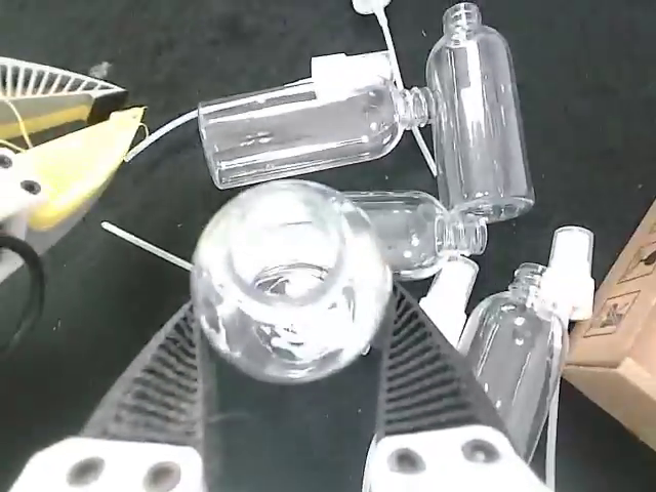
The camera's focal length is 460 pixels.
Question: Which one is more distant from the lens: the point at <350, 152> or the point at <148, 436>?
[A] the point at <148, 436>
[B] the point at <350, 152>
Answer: [B] the point at <350, 152>

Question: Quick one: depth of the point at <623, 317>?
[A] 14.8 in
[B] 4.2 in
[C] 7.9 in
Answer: [C] 7.9 in

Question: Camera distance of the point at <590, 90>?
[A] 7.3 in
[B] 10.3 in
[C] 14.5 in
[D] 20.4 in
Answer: [B] 10.3 in

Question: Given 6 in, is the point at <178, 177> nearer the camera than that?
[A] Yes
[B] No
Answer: [B] No

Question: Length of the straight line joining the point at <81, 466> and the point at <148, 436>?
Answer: 0.5 in

